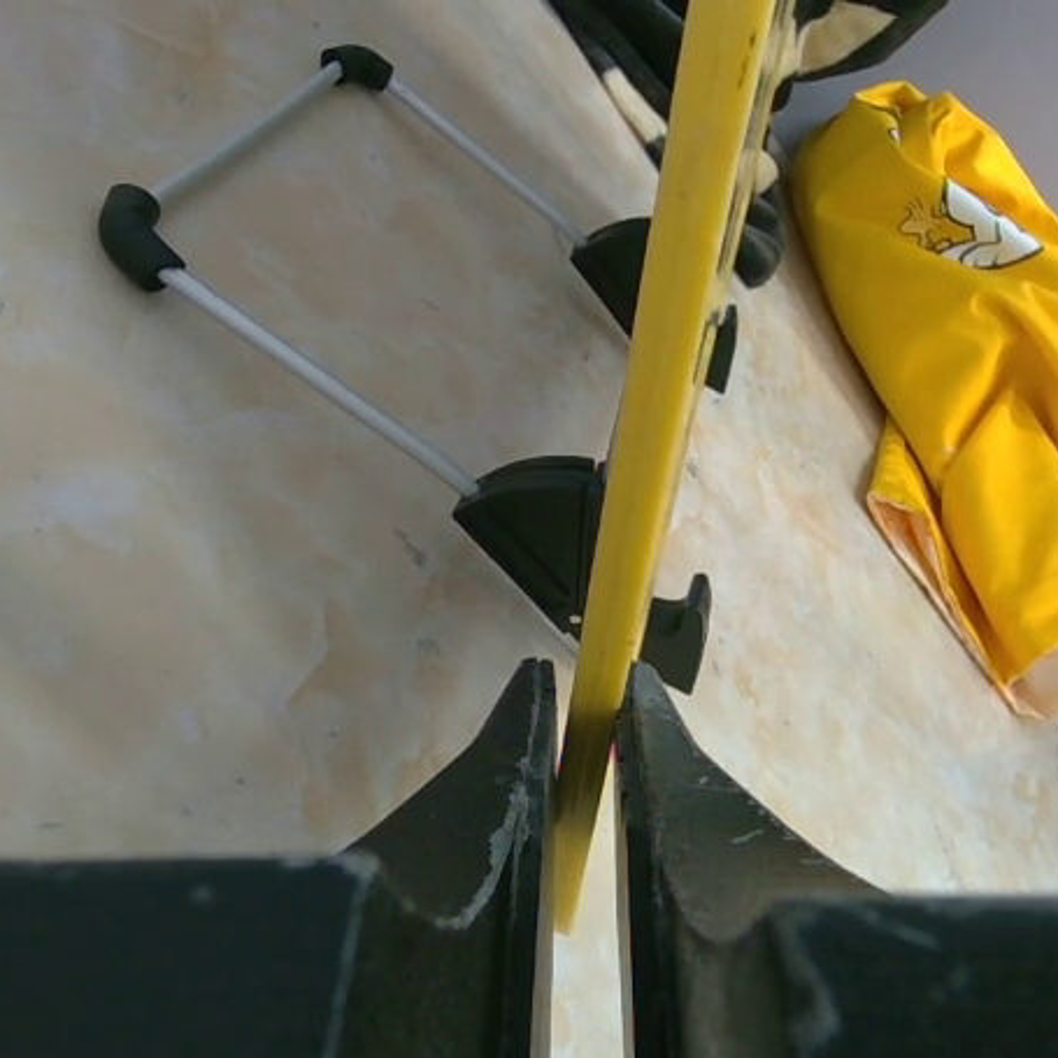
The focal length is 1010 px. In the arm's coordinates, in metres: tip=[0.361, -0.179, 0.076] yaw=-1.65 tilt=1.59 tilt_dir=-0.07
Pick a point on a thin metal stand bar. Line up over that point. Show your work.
Thin metal stand bar: at (312, 373)
Where the gripper would land: (347, 841)
Gap right in the image ≈ -0.032 m
Gap up in the image ≈ 0.105 m
Image right, in the arm's axes = (cos(yaw), sin(yaw)) = (cos(-1.65), sin(-1.65)) = (-0.079, -0.997)
Image up, in the arm's axes = (-sin(yaw), cos(yaw)) = (0.997, -0.079)
Move = gap right · image right + gap up · image up = -0.032 · (-0.079, -0.997) + 0.105 · (0.997, -0.079) = (0.107, 0.024) m
New position = tip + move = (0.361, -0.179) + (0.107, 0.024) = (0.468, -0.155) m
Distance to move = √(0.107² + 0.024²) = 0.110 m
Lined up before moving (within 0.02 m)? 0.110 ≥ 0.02, so no
